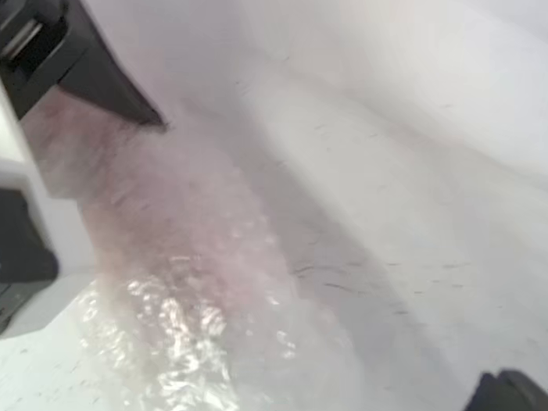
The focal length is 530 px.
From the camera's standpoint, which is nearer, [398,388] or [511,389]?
[511,389]

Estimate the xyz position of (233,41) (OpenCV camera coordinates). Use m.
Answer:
(-0.026, -0.098, 0.323)

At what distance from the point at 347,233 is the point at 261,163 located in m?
0.058

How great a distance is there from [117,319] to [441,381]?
0.155m

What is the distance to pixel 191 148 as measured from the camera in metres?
0.299

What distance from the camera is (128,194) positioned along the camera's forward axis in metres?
0.289

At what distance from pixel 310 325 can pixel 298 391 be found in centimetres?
2.8

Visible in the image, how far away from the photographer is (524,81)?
0.317 m

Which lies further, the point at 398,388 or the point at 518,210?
the point at 518,210

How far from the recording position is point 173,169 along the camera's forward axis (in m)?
0.295

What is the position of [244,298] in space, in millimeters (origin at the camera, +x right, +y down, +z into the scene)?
(-16, 41, 274)

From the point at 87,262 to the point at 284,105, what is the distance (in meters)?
0.180

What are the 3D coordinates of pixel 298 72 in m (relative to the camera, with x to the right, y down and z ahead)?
(0.014, -0.077, 0.316)

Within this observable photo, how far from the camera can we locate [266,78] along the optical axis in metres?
0.315

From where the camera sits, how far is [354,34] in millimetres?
326

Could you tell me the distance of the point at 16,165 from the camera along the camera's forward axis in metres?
0.150

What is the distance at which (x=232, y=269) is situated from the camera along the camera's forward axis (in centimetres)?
27.8

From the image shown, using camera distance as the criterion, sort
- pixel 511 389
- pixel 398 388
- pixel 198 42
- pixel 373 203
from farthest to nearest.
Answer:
pixel 198 42, pixel 373 203, pixel 398 388, pixel 511 389

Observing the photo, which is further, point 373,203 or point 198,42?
point 198,42

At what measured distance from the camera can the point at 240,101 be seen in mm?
309

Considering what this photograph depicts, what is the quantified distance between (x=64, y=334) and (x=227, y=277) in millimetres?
84

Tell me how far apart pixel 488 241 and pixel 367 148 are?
7.5cm

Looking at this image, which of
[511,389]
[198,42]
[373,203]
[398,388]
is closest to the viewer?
[511,389]
